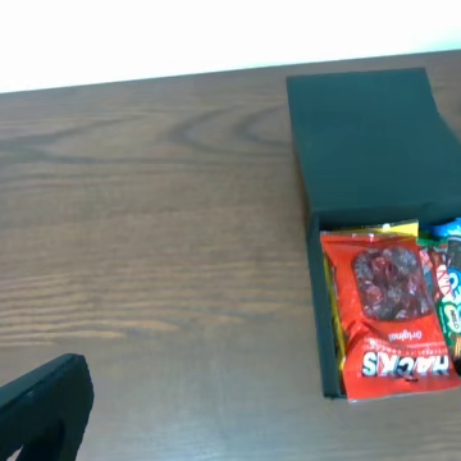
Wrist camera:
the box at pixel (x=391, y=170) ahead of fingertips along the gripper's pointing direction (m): 0.38
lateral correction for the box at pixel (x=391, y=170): right
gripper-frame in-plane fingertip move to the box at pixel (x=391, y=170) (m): 0.13 to the right, then 0.07 down
